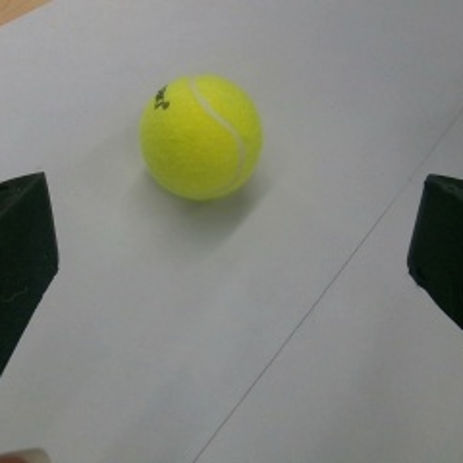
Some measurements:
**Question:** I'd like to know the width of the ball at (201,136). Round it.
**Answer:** 6 cm

